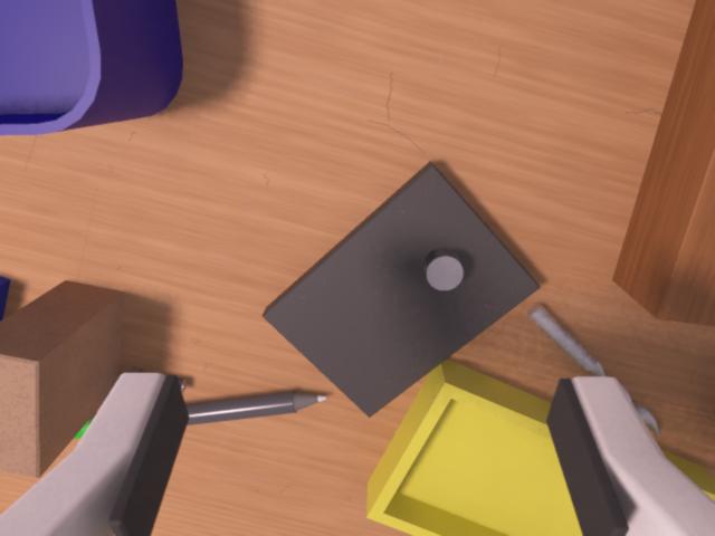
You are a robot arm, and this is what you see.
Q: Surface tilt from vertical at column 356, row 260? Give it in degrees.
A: 90
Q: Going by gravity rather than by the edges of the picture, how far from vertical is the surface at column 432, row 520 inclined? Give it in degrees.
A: 0
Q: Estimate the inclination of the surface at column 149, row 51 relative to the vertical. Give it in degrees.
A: 0
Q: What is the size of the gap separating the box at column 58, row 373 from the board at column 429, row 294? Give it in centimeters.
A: 6.0
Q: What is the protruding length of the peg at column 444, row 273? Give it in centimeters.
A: 1.1
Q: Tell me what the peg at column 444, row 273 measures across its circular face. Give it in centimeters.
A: 1.3
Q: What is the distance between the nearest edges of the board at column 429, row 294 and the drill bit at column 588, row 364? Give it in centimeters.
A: 0.8
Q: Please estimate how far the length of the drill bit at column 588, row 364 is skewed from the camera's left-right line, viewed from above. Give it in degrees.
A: 43
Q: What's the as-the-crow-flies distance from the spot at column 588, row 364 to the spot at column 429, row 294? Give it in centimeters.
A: 7.3
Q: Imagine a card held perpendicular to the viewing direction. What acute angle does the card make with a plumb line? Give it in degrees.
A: 70
